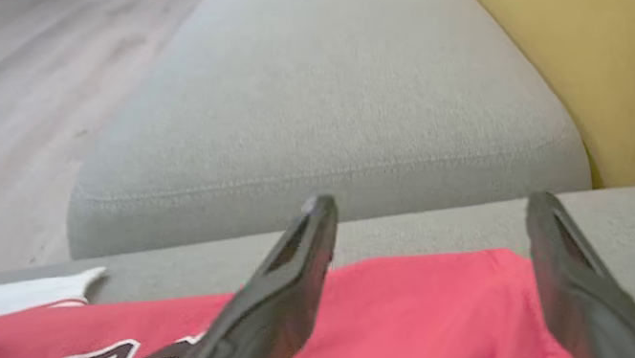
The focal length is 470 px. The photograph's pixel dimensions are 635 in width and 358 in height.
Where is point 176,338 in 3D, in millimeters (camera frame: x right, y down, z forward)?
(-71, 82, 265)

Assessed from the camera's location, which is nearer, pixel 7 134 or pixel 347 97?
pixel 347 97

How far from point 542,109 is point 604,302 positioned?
47.3 cm

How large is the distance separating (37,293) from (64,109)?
1297 millimetres

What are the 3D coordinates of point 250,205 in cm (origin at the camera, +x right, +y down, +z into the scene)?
(-6.2, 2.5, 47.8)

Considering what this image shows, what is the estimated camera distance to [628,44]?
0.405 metres

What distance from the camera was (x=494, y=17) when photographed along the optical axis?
83.2 cm

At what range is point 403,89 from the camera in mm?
525

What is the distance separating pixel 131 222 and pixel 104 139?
0.423ft

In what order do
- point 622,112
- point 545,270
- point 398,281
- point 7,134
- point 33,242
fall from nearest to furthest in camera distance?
point 545,270 < point 398,281 < point 622,112 < point 33,242 < point 7,134

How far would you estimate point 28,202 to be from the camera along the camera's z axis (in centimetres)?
114.6

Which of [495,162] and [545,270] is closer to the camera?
[545,270]

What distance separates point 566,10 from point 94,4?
2401 millimetres

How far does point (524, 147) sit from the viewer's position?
45.1 cm

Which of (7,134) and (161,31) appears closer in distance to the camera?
(7,134)

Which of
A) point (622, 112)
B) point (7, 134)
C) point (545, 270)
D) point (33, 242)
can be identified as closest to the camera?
point (545, 270)

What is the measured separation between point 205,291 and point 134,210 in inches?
7.97

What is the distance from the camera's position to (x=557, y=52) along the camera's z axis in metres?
0.559

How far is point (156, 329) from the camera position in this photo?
0.897 feet

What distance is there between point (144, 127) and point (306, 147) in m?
0.188

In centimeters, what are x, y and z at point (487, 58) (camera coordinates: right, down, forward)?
(21.7, -15.6, 57.6)

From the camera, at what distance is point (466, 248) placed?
309mm

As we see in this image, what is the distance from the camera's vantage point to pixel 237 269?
33.8cm
